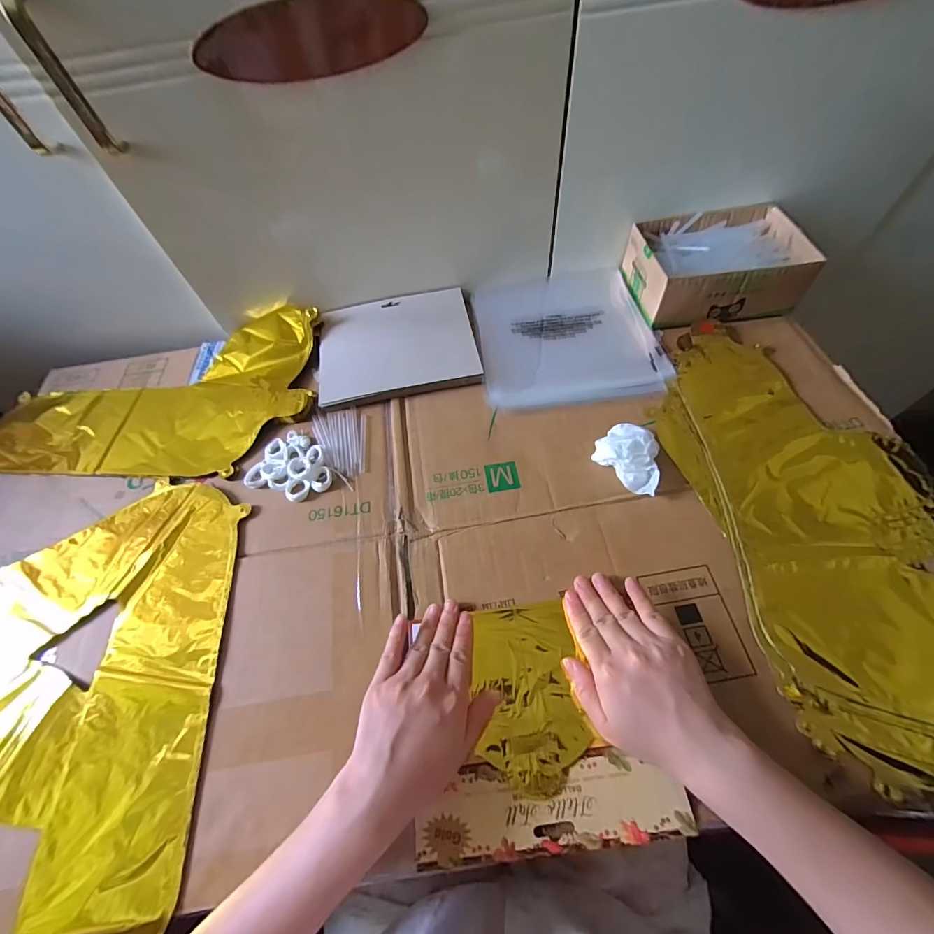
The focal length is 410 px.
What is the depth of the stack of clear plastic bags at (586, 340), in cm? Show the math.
Edges: (486, 391), (670, 361)
Physical span ≈ 23.9 cm
Span in pixels = sqrt((670 - 486)^2 + (391 - 361)^2) = 186 px
Distance from the camera = focal length * physical span / span in pixels = 410 * 23.9 / 186 = 52.7 cm
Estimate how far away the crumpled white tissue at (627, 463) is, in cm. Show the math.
Edges: (632, 424), (632, 493)
Physical span ≈ 6.9 cm
Span in pixels = 493 - 424 = 69 px
Distance from the camera = focal length * physical span / span in pixels = 410 * 6.9 / 69 = 41.0 cm
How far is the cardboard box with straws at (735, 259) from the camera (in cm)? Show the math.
Edges: (623, 281), (823, 254)
Physical span ≈ 25.8 cm
Span in pixels = sqrt((823 - 623)^2 + (281 - 254)^2) = 202 px
Distance from the camera = focal length * physical span / span in pixels = 410 * 25.8 / 202 = 52.4 cm
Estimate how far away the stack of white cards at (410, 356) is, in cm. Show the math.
Edges: (318, 363), (474, 335)
Physical span ≈ 19.7 cm
Span in pixels = sqrt((474 - 318)^2 + (363 - 335)^2) = 158 px
Distance from the camera = focal length * physical span / span in pixels = 410 * 19.7 / 158 = 51.1 cm
